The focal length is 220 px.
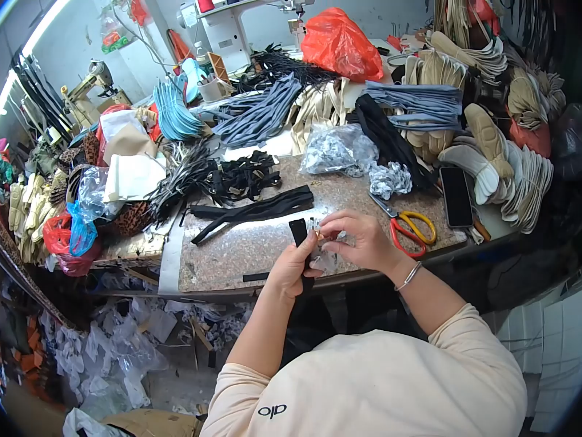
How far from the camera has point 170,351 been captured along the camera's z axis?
1.072 meters

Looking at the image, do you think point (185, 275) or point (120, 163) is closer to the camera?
point (185, 275)

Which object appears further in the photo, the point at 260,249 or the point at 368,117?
the point at 368,117

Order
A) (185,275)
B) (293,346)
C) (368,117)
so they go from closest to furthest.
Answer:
(293,346) → (185,275) → (368,117)

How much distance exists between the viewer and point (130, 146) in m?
0.620

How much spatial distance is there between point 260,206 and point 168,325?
1.120 metres

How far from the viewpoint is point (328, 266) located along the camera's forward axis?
13.77 inches

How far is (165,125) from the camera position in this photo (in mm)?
669

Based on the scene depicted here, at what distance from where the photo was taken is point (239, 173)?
567mm

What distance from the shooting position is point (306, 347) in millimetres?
416

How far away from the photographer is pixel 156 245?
552 mm

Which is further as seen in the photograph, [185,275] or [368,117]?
[368,117]

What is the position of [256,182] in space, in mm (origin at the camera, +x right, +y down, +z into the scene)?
(-85, -89, 551)

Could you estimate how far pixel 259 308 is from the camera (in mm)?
344

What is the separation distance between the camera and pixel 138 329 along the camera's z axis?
1.074 metres

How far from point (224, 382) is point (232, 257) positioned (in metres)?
0.274

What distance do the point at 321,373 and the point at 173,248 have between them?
0.476 meters

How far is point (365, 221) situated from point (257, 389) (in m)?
0.291

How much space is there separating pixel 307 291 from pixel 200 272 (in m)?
0.276

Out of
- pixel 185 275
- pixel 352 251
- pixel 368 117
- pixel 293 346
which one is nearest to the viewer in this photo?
pixel 352 251

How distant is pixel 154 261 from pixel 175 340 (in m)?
0.814

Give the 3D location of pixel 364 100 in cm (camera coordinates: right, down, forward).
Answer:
(20.7, -33.0, 54.1)

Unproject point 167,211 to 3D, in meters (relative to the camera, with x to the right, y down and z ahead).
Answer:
(-0.355, -0.018, 0.573)
